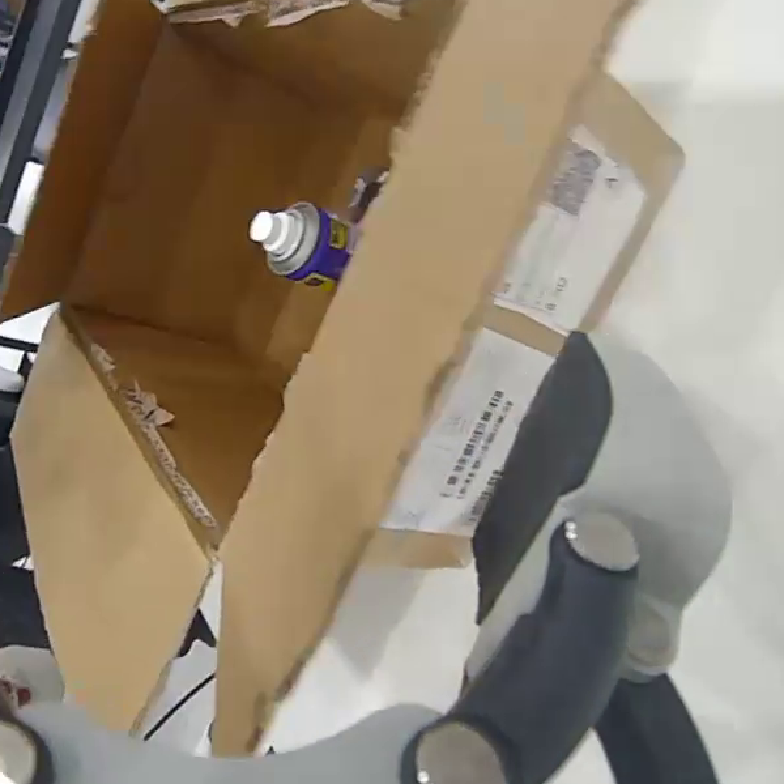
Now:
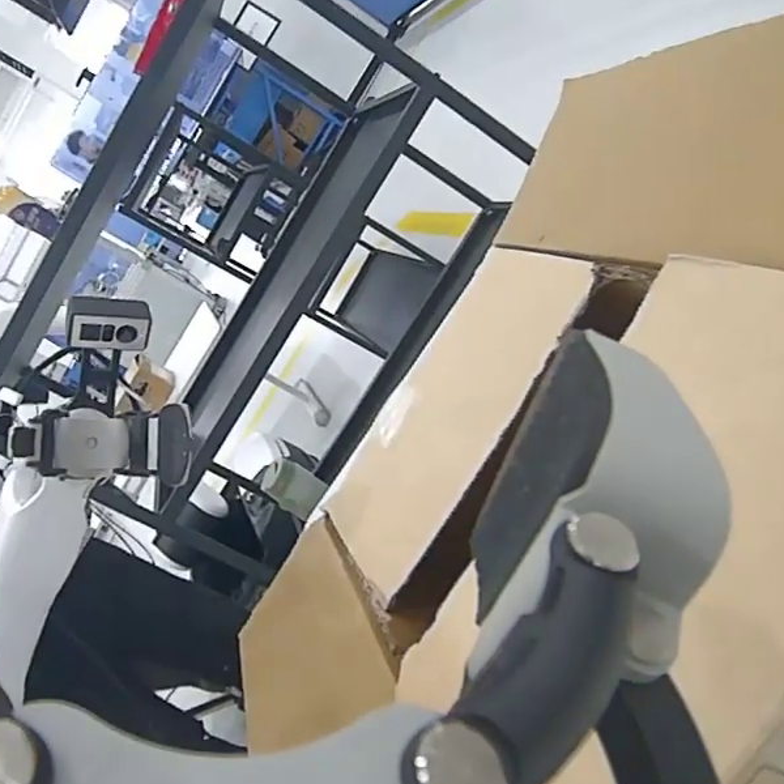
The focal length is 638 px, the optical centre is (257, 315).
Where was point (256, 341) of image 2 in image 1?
out of view
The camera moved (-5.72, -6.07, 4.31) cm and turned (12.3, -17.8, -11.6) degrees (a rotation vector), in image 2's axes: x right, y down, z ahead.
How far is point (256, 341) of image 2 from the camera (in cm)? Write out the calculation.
In image 1: out of view, so can't triangulate
Depth by eye ≈ 94.8 cm
